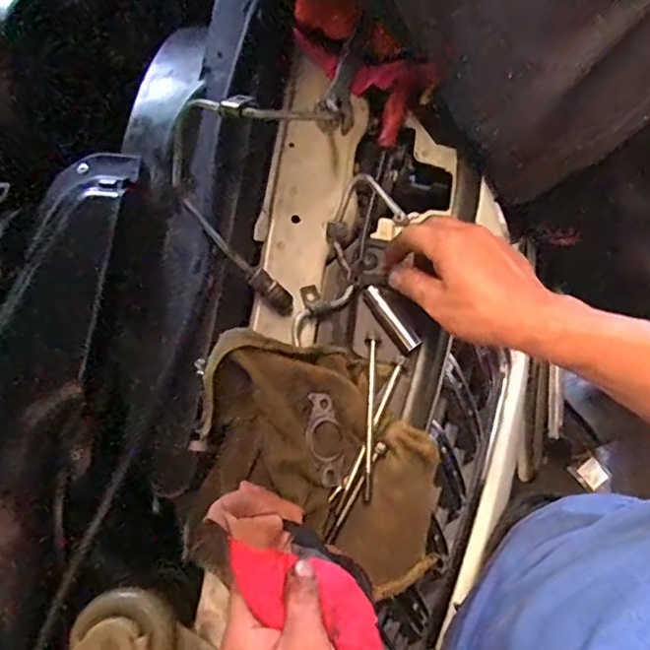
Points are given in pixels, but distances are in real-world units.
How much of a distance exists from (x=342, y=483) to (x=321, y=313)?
13.7 cm

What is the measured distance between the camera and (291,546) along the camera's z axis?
15.88 inches

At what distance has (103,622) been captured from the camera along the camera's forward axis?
1.352ft

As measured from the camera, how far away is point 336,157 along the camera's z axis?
532mm

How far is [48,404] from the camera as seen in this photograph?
0.45 meters

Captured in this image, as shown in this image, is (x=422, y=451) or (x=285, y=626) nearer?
(x=285, y=626)

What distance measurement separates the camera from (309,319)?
1.609 ft

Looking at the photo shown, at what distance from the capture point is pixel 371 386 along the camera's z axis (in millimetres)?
491

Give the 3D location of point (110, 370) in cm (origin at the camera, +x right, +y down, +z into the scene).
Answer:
(-16.1, 3.4, 45.0)

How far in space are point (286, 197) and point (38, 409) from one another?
0.26 meters

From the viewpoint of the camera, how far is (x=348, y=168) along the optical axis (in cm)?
53.3

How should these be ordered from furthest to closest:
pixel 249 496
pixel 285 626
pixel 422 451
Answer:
1. pixel 422 451
2. pixel 249 496
3. pixel 285 626

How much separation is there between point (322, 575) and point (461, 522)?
0.26 metres

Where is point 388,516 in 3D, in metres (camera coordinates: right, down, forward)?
(0.053, 0.160, 0.501)

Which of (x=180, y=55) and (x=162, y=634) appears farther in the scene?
(x=180, y=55)

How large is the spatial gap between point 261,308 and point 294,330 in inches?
1.42

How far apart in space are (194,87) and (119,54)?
10.4cm

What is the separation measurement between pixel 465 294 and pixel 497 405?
0.857 feet

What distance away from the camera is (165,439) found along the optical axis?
452 millimetres

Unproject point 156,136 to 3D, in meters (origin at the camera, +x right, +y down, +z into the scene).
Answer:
(-0.142, -0.158, 0.502)

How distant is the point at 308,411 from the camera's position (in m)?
0.47

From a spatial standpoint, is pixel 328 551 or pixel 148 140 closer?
pixel 328 551

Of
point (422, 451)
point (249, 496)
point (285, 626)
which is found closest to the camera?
point (285, 626)
